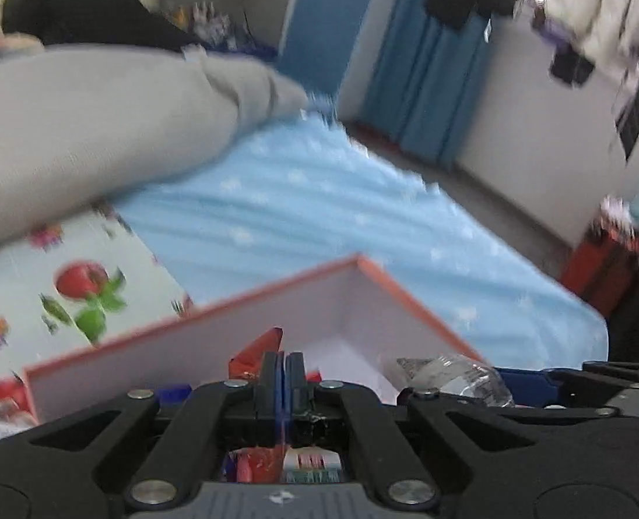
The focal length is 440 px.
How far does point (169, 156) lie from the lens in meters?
0.647

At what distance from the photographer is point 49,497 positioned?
0.049 m

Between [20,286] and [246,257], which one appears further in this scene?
[246,257]

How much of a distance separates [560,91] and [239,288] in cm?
197.1

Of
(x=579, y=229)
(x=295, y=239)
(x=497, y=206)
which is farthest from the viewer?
(x=497, y=206)

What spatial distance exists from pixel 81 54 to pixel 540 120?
2008 millimetres

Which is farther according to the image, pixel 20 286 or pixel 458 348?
pixel 20 286

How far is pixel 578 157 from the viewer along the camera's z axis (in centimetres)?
182.9

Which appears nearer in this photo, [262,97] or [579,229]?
[262,97]

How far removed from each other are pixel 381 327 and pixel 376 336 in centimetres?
1.7

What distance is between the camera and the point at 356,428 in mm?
83

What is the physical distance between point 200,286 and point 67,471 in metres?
0.463

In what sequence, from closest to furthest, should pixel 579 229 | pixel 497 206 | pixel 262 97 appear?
pixel 262 97 < pixel 579 229 < pixel 497 206

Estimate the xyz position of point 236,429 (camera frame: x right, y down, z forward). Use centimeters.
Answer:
(-1.8, 3.9, 9.3)

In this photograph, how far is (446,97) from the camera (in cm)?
209.4

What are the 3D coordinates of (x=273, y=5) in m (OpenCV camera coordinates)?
(-0.187, -1.136, 1.704)

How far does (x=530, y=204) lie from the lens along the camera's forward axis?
2115mm

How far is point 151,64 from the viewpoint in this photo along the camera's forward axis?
0.757 metres

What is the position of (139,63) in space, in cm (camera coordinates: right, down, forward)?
(-35.4, -39.6, 75.5)

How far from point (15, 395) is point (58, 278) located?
0.563ft

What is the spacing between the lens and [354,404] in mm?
96

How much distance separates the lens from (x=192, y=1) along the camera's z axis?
1.729 meters

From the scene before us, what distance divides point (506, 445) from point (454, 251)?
66.2cm
